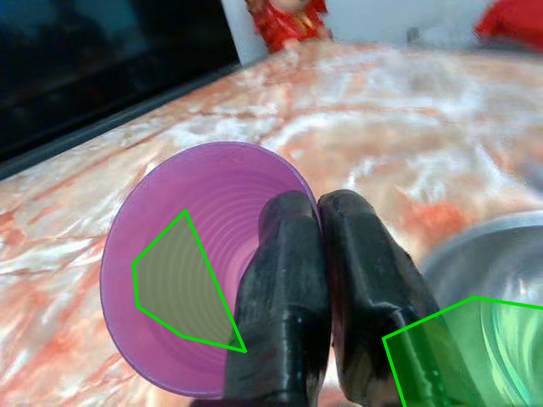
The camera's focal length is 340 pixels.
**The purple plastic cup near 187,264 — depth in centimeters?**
The purple plastic cup near 187,264 sits about 14.1 cm away.

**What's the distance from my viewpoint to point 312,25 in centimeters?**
101.0 cm.

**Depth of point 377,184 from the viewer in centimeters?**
Roughly 32.2 cm from the viewpoint.

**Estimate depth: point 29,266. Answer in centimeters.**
I'd estimate 35.6 cm.

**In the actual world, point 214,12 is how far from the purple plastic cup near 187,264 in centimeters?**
Looks like 104.6 cm.

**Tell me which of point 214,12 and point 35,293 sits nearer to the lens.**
Point 35,293, it seems.

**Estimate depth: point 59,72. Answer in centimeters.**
Looks like 89.1 cm.

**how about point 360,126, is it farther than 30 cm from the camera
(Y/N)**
Y

